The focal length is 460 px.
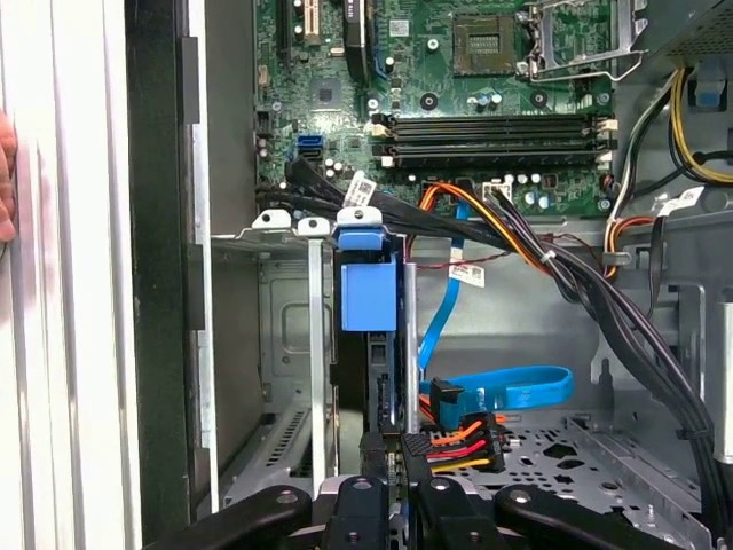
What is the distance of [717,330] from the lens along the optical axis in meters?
0.172

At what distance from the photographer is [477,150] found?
30.1 centimetres

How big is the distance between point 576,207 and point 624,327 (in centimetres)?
12.0

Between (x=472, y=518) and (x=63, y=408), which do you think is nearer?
(x=472, y=518)

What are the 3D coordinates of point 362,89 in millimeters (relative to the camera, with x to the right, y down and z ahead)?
(-1, -132, 315)

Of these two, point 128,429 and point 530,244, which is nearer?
point 530,244

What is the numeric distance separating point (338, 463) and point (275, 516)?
0.089 meters

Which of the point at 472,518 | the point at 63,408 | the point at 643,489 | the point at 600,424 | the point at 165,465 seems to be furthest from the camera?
the point at 63,408

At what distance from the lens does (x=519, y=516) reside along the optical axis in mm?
102

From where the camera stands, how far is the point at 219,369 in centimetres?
22.9

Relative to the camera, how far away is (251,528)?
0.094 metres

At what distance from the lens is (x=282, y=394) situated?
0.334 m

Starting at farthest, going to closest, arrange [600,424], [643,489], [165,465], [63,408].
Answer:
[63,408], [600,424], [643,489], [165,465]

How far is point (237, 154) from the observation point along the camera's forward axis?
0.899 ft

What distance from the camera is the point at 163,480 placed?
165 mm

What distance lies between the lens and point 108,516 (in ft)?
1.142

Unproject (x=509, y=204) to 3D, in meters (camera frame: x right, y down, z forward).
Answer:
(0.087, -0.045, 0.271)

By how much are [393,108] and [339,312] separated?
0.189 metres

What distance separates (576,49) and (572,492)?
0.917 ft

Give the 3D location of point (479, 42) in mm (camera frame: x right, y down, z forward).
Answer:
(80, -163, 310)

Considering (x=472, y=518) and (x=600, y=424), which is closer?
(x=472, y=518)

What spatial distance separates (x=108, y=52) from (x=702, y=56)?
0.410 metres

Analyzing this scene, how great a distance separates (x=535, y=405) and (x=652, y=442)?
0.146 meters
